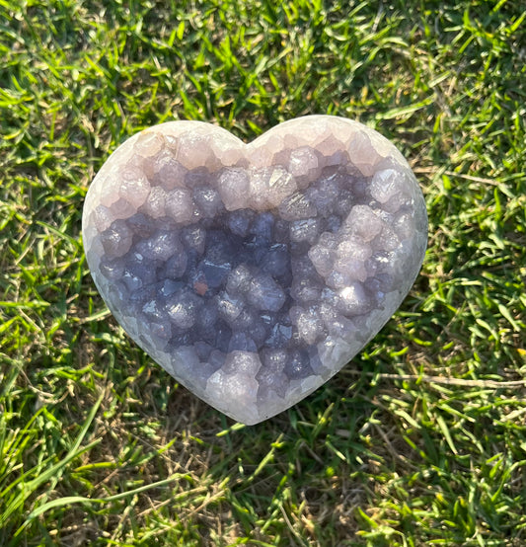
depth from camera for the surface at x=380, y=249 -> About 29.6 cm.
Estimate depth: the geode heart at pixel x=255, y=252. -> About 30.0 cm.
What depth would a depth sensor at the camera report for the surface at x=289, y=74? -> About 36.3 cm.
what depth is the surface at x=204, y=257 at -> About 29.8 cm.
